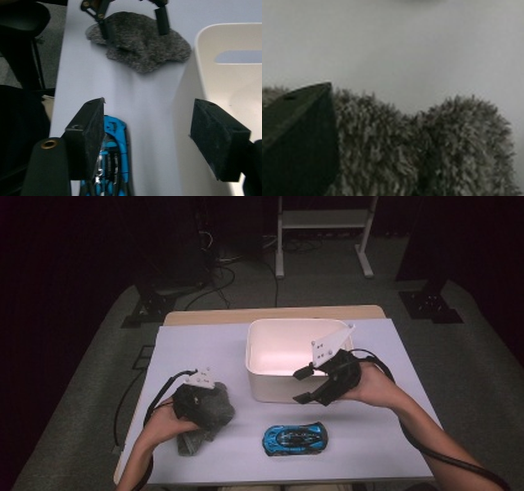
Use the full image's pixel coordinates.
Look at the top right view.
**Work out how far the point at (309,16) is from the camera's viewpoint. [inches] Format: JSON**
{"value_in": 7.9}

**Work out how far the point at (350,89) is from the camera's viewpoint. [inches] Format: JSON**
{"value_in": 7.3}

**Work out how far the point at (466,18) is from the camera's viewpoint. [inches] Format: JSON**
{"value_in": 7.5}

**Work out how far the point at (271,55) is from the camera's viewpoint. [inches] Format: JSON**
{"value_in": 7.7}

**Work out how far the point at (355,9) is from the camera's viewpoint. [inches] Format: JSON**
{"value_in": 7.9}

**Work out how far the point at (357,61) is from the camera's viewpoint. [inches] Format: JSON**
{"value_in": 7.4}

